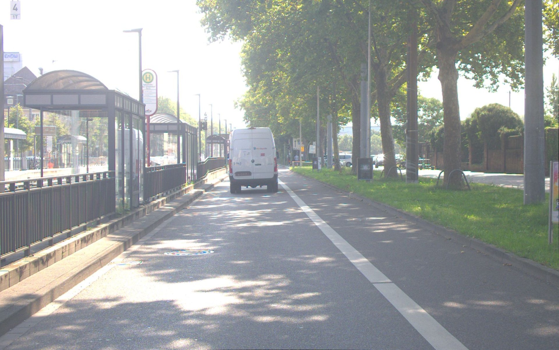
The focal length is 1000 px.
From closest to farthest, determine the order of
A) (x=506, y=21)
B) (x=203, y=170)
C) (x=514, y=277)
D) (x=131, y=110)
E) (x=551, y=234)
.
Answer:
(x=514, y=277) → (x=551, y=234) → (x=131, y=110) → (x=506, y=21) → (x=203, y=170)

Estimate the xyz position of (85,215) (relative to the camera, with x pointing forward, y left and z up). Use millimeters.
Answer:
(15935, 3068, -697)

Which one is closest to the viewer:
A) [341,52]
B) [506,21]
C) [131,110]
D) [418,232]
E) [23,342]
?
[23,342]

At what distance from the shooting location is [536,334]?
8454 mm

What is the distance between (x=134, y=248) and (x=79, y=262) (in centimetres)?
336

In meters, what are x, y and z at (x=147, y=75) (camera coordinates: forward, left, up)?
(29.32, 3.84, 2.80)

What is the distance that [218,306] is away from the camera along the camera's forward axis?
10.2m

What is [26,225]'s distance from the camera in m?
12.0

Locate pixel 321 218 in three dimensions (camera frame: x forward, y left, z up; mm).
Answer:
(23119, -1012, -1081)

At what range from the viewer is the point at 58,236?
1373cm

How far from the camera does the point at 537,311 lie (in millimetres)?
9529

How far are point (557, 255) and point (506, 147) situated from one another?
5249 centimetres

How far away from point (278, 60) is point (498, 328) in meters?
40.5

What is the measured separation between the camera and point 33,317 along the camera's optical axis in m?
9.62

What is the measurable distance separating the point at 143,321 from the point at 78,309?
113 centimetres

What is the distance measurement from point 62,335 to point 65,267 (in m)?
4.26

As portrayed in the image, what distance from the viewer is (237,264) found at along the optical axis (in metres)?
14.2

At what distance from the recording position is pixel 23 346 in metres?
8.22

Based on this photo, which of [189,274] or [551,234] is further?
[551,234]

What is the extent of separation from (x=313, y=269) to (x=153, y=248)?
4575mm

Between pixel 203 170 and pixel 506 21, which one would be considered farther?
pixel 203 170

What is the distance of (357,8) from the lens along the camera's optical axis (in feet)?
157

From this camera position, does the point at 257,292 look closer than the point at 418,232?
Yes
